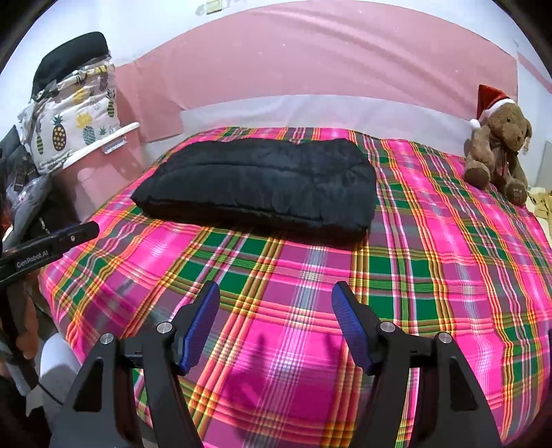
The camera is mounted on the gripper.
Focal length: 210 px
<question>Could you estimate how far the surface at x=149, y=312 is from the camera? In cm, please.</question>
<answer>24 centimeters</answer>
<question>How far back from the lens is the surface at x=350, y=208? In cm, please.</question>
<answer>29 centimeters</answer>
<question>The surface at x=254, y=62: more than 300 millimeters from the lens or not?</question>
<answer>Yes</answer>
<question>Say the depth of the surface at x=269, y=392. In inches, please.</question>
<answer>7 inches</answer>
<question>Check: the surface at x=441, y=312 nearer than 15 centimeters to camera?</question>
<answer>No</answer>
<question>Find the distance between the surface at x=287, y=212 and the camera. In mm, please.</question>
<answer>304 millimeters</answer>
